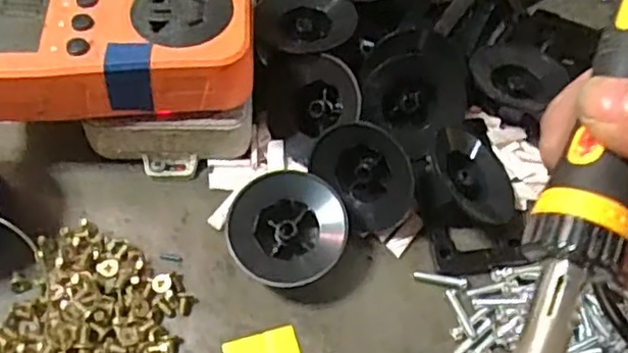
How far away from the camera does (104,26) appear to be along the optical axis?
0.27 m

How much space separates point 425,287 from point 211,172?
0.11 metres

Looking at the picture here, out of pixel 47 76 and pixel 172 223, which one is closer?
pixel 47 76

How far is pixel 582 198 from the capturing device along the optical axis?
169 millimetres

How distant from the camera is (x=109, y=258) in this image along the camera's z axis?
0.913ft

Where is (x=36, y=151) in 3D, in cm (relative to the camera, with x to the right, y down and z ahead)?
(-13.1, -1.2, 31.2)

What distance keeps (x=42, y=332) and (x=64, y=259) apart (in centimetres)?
3.1

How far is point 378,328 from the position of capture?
0.28m

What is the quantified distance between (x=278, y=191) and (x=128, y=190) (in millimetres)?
74

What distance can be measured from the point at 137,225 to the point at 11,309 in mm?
60

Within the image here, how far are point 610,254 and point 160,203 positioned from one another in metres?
0.20

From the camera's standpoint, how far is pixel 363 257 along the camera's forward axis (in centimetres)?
29.2

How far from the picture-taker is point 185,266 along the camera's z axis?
285 millimetres

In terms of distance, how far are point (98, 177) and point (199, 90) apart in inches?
2.85

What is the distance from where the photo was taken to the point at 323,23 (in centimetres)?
32.1

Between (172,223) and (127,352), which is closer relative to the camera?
(127,352)

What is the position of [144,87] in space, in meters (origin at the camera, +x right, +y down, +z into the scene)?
(-0.069, -0.036, 0.271)

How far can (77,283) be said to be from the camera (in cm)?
27.0

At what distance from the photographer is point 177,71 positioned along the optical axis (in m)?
0.27

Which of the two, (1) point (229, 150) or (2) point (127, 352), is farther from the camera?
(1) point (229, 150)

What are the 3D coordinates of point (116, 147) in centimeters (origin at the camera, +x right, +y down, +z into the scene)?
(-9.0, -1.3, 30.1)
